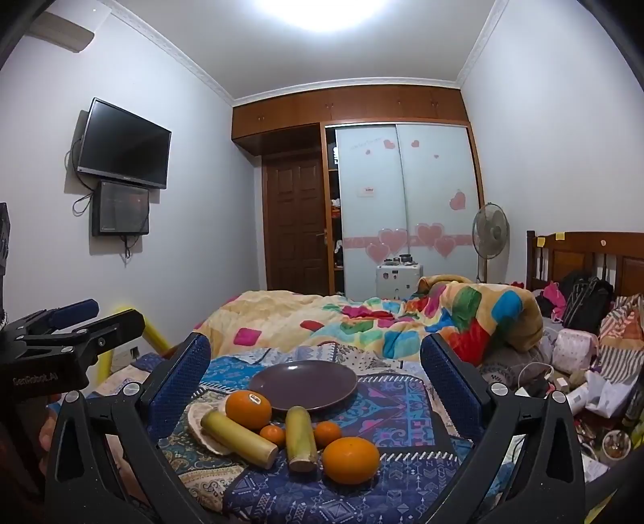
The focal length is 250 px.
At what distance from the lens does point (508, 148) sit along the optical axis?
1322 mm

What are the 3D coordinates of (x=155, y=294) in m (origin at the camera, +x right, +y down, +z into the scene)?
(-1.053, 0.183, 1.401)

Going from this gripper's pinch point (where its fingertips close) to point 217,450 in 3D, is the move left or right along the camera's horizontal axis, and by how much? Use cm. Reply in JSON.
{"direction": "left", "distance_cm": 12.4}

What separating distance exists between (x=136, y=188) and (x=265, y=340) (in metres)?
1.200

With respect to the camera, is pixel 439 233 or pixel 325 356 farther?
pixel 439 233

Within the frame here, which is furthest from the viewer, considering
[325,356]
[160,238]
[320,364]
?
[160,238]

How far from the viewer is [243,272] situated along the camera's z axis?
2700mm

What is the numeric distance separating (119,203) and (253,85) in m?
1.940

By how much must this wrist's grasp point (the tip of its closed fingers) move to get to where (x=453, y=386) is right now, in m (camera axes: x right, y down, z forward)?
(0.051, 0.008, -0.055)

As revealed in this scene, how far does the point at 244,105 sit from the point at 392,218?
2.061 meters

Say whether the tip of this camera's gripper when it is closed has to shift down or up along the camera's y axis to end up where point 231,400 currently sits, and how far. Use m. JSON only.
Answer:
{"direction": "down", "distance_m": 0.149}

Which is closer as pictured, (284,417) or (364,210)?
(284,417)

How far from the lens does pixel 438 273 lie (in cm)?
209.3

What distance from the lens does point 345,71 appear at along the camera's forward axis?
1909mm

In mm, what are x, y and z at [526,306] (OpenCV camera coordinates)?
(598, 110, 506)

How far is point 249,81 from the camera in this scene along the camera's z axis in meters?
1.987

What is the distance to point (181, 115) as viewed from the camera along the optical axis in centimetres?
154.2

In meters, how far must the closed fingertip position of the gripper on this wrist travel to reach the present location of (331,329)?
0.672

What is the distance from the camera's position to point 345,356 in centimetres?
62.0

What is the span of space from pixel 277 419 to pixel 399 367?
400 mm

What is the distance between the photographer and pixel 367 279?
2.262 m

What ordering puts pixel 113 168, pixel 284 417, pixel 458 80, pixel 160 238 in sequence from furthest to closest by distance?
pixel 458 80
pixel 160 238
pixel 113 168
pixel 284 417

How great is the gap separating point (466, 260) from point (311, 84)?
239.2 centimetres

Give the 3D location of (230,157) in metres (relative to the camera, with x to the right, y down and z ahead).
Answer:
(-0.913, -1.188, 2.408)

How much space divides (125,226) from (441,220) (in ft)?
8.026

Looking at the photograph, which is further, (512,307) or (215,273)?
(215,273)

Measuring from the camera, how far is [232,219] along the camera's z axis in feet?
8.194
